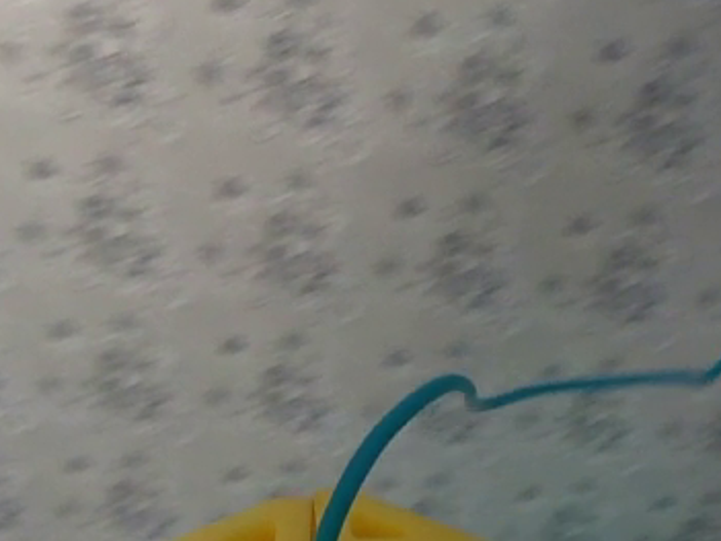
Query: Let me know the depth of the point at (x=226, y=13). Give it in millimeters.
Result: about 336mm
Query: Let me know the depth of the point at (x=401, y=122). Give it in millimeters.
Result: about 369mm
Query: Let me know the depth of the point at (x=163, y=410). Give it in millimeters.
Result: about 429mm
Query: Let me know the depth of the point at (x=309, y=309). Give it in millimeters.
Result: about 410mm
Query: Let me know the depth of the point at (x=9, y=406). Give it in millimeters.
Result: about 416mm
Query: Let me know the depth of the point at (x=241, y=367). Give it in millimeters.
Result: about 421mm
